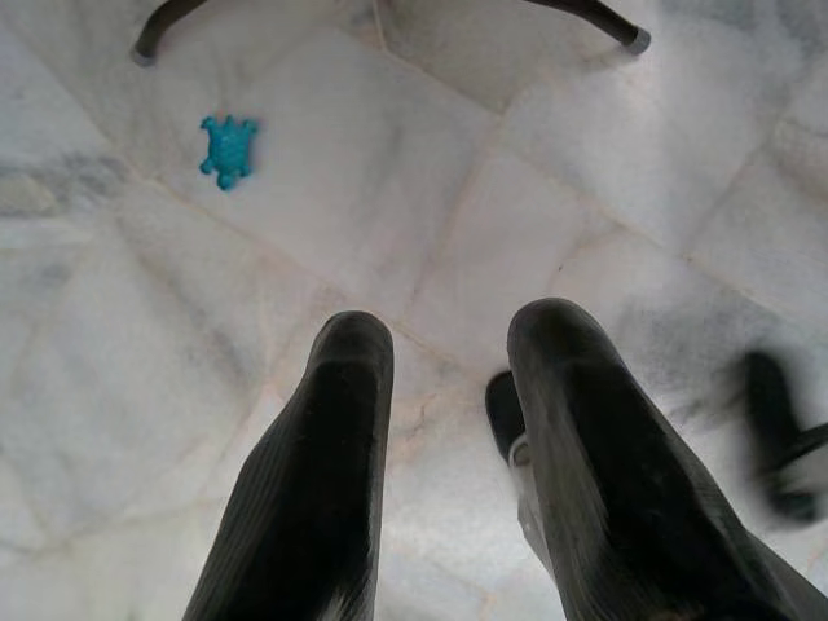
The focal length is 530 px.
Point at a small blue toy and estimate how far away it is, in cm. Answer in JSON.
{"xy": [230, 136], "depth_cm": 64.0}
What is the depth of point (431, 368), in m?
0.643
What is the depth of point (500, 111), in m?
0.634
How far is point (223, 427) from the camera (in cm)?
66.5
